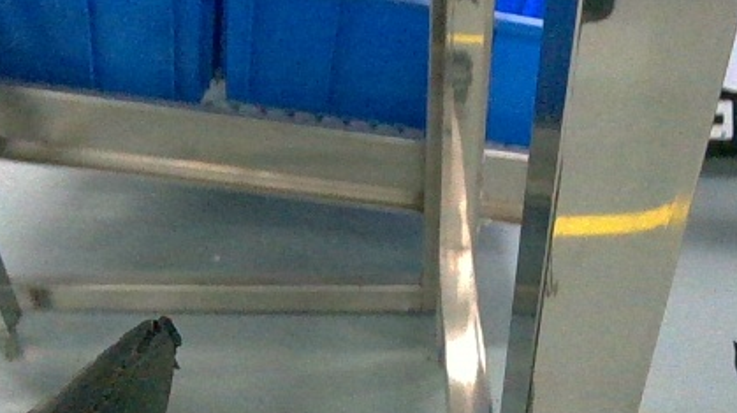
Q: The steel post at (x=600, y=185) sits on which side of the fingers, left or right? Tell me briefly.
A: Easy: right.
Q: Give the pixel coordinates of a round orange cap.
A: There isn't a round orange cap in this view.
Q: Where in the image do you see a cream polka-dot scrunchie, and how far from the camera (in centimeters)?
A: I can't spot any cream polka-dot scrunchie.
